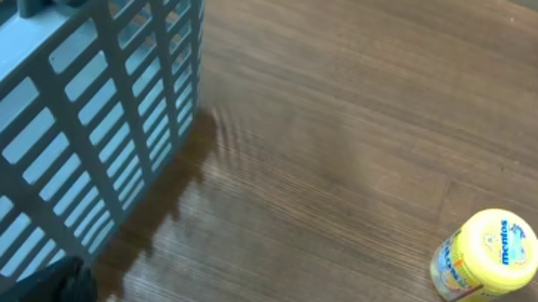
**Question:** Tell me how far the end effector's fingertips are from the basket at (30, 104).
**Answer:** Around 16.1 cm to the basket at (30, 104).

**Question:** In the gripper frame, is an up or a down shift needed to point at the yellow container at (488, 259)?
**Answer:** In the end effector's frame, the vertical direction toward the yellow container at (488, 259) is down.

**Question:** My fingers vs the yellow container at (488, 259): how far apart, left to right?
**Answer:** For the yellow container at (488, 259): 10.5 cm to the right.

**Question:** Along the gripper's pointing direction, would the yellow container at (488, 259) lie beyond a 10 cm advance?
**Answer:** Yes

